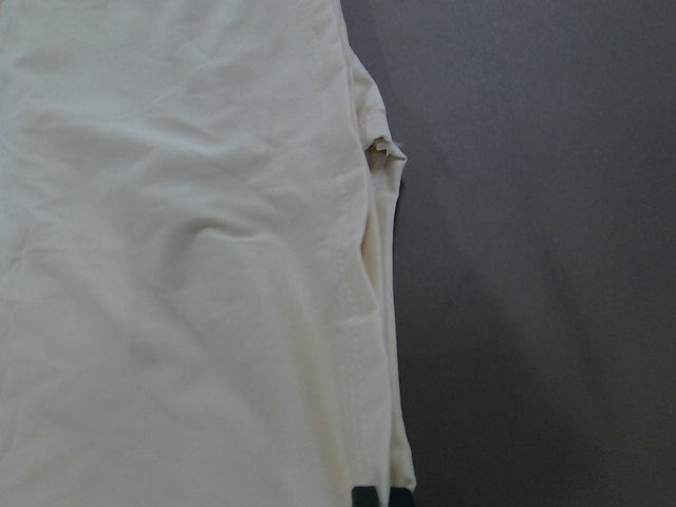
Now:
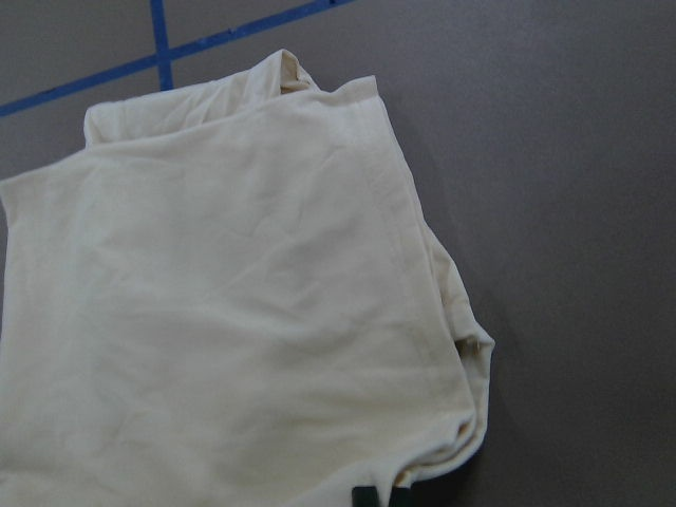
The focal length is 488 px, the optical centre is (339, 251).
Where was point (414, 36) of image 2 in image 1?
out of view
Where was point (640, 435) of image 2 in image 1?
[654, 426]
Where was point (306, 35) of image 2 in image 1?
out of view
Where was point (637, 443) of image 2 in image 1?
[650, 434]
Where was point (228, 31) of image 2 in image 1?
out of view
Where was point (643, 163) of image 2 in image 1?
[661, 113]
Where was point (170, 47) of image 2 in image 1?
out of view
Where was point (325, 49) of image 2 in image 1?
out of view
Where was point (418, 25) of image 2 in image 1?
out of view
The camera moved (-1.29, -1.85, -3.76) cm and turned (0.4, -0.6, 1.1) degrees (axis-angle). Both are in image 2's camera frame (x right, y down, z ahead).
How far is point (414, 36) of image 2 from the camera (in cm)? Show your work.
In image 1: out of view, so can't triangulate
Depth ≈ 31.6 cm
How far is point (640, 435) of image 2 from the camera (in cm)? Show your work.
In image 1: (654, 426)
Lens distortion: small
With the camera's turn undone = (654, 426) rotated by (-0.4, 0.6, -1.1) degrees = (665, 425)
Disparity in x = 665 − 640 = 25 px
Pixels from centre = 665 − 339 = 326 px
Depth = (focal length × move right − pixels from centre × move ahead) ÷ disparity = (488 × (-1.29) − 326 × (-3.76)) ÷ 25 = (-629.52 − (-1225.76)) ÷ 25 = 596.24 ÷ 25 = 23.8 cm
